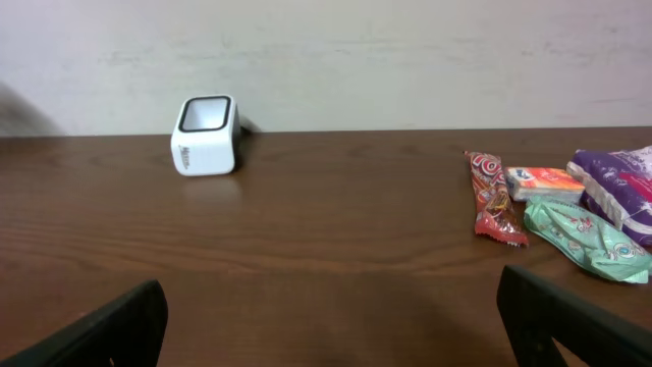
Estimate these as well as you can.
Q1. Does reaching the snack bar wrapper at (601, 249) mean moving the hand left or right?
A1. Right.

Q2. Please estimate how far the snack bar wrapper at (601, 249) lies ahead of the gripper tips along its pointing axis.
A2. 16.9 centimeters.

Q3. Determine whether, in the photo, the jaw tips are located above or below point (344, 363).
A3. Above.

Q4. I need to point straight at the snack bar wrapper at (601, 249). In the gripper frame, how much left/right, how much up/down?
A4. 24.6 centimeters to the right / 10.3 centimeters down.

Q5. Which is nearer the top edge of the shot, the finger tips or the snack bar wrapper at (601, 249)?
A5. The snack bar wrapper at (601, 249).

